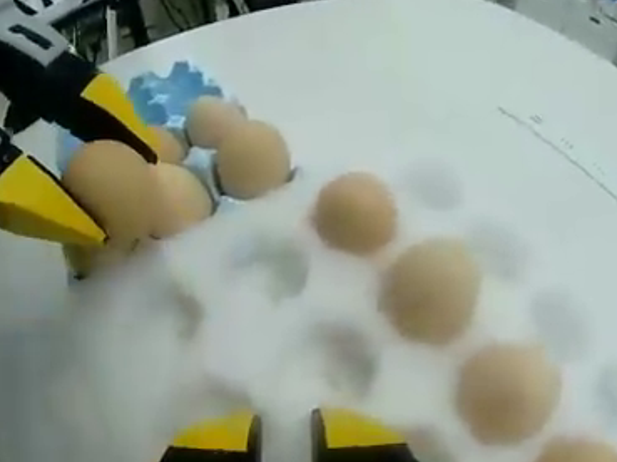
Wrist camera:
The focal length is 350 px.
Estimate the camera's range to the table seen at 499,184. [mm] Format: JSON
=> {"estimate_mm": 237}
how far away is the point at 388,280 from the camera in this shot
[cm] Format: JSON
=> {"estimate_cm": 14.6}
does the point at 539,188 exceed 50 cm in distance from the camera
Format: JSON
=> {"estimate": false}
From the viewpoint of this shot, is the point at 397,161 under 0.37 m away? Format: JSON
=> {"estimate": true}
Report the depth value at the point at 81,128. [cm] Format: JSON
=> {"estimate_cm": 13.0}
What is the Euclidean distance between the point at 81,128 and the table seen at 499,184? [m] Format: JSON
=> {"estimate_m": 0.268}
